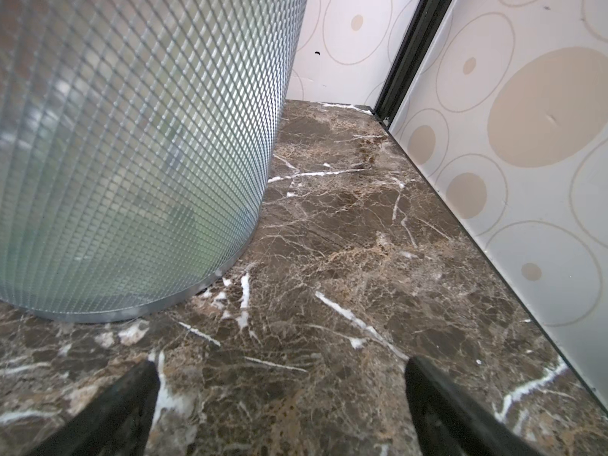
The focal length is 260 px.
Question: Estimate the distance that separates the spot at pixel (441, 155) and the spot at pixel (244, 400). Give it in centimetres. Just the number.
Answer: 39.6

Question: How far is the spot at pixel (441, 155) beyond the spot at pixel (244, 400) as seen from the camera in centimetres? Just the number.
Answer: 25.5

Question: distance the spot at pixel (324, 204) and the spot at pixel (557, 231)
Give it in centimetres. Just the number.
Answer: 23.3

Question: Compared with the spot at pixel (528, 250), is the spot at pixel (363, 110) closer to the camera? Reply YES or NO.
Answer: NO

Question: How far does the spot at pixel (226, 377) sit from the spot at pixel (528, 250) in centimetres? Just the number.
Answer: 33.3

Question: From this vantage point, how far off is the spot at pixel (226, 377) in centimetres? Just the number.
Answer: 14.7

